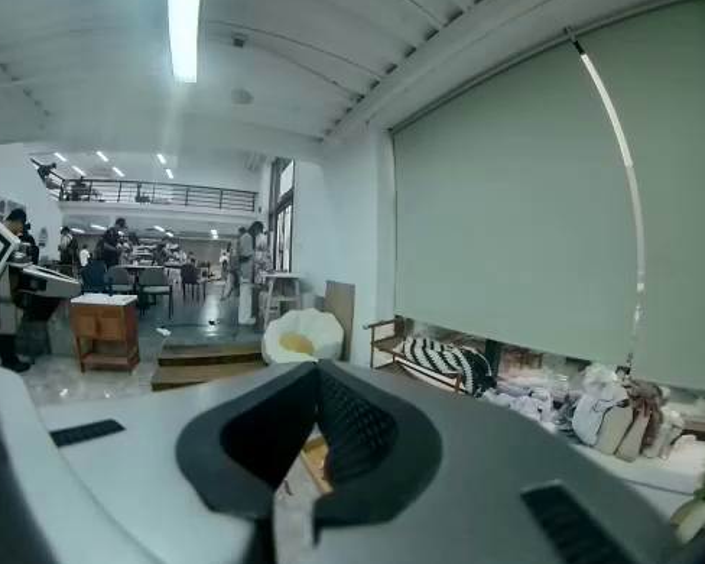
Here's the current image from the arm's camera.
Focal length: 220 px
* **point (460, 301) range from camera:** 153 cm
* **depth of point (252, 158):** 407 cm
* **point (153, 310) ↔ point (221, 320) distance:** 130 cm
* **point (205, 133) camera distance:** 186 cm
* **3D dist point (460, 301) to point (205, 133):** 313 cm
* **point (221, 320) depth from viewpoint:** 296 cm
